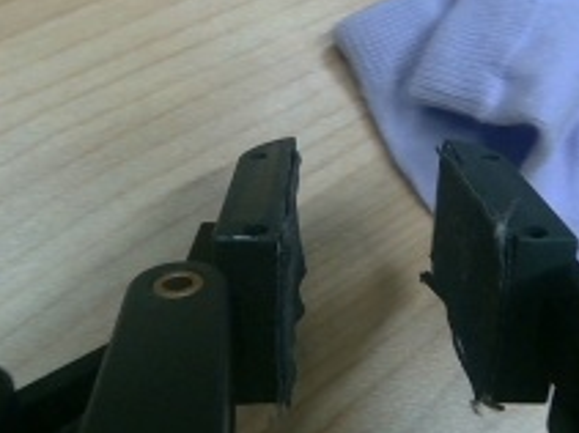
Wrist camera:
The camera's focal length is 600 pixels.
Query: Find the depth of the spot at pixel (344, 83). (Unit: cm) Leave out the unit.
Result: 12.9
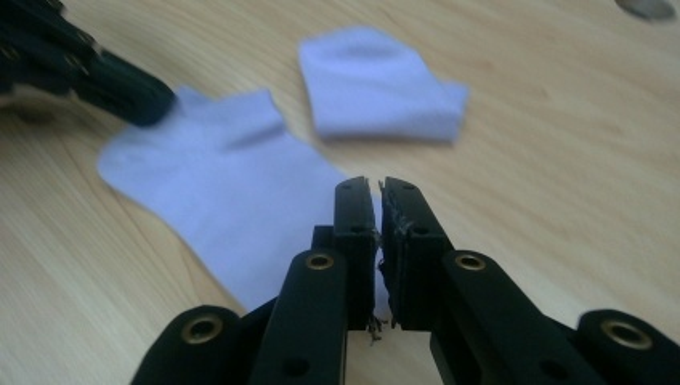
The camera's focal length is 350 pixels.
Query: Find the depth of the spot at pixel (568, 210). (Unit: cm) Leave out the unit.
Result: 19.0
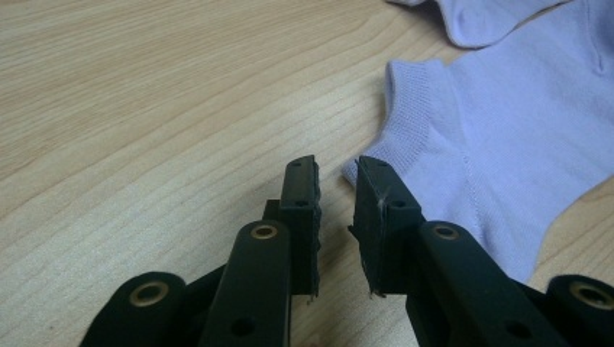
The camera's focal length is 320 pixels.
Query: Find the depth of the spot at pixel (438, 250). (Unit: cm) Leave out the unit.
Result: 6.3
